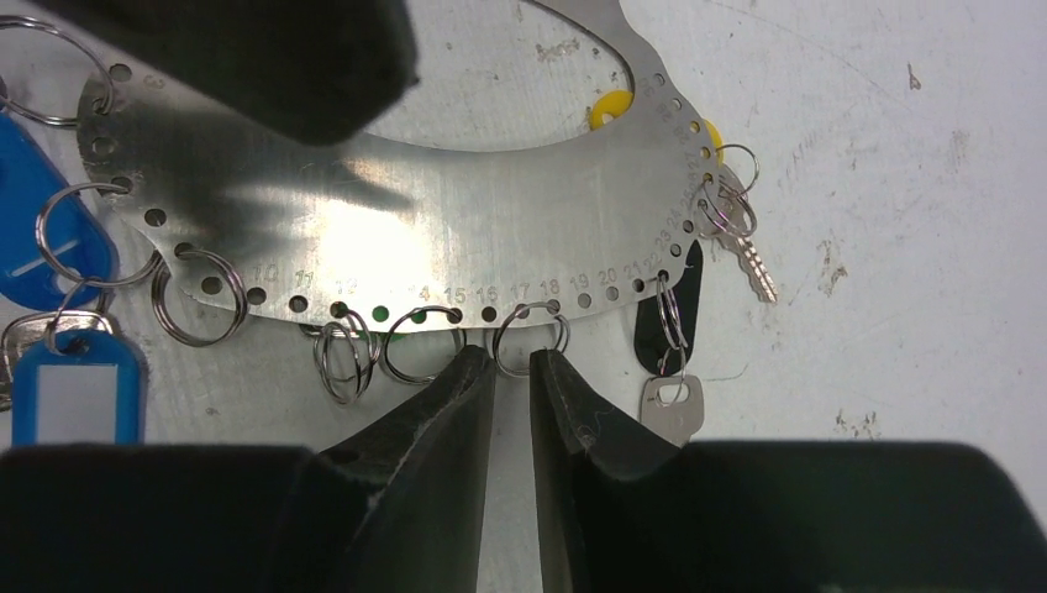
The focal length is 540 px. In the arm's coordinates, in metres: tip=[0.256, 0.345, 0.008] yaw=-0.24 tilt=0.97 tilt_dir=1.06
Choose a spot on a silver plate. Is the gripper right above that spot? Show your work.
Silver plate: at (368, 222)
Going straight down, the gripper lands at: (501, 359)
Offset right in the picture ≈ -0.038 m
Offset up in the picture ≈ 0.037 m
Picture right, in the arm's axes = (cos(yaw), sin(yaw)) = (cos(-0.24), sin(-0.24)) = (0.971, -0.238)
Picture up, in the arm's axes = (-sin(yaw), cos(yaw)) = (0.238, 0.971)
Move = offset right * picture right + offset up * picture up = -0.038 * (0.971, -0.238) + 0.037 * (0.238, 0.971) = (-0.028, 0.045) m
New position = tip + move = (0.256, 0.345) + (-0.028, 0.045) = (0.228, 0.390) m
Distance to move = sqrt((-0.028)^2 + 0.045^2) = 0.053 m
Lined up (within 0.02 m)? 0.053 >= 0.02, so no
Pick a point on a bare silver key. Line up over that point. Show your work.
Bare silver key: at (674, 420)
Going straight down, the gripper lands at: (501, 359)
Offset right in the picture ≈ 0.060 m
Offset up in the picture ≈ -0.021 m
Picture right, in the arm's axes = (cos(yaw), sin(yaw)) = (cos(-0.24), sin(-0.24)) = (0.971, -0.238)
Picture up, in the arm's axes = (-sin(yaw), cos(yaw)) = (0.238, 0.971)
Move = offset right * picture right + offset up * picture up = 0.060 * (0.971, -0.238) + (-0.021) * (0.238, 0.971) = (0.053, -0.035) m
New position = tip + move = (0.256, 0.345) + (0.053, -0.035) = (0.309, 0.310) m
Distance to move = sqrt(0.053^2 + (-0.035)^2) = 0.064 m
Lined up before moving (within 0.02 m)? 0.064 >= 0.02, so no
